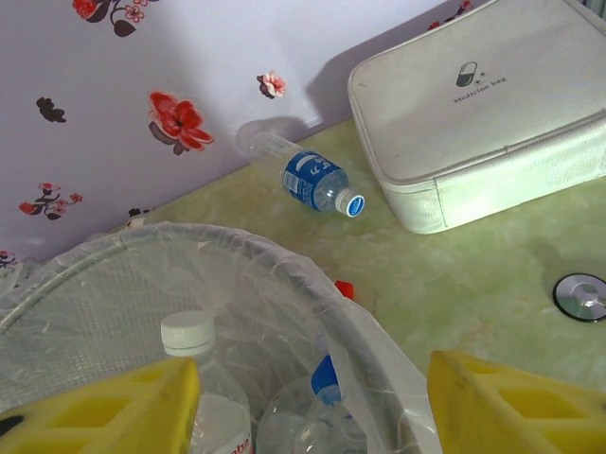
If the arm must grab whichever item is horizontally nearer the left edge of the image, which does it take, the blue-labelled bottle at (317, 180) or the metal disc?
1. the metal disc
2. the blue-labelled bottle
2. the blue-labelled bottle
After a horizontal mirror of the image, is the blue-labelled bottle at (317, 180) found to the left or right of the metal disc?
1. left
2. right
2. right
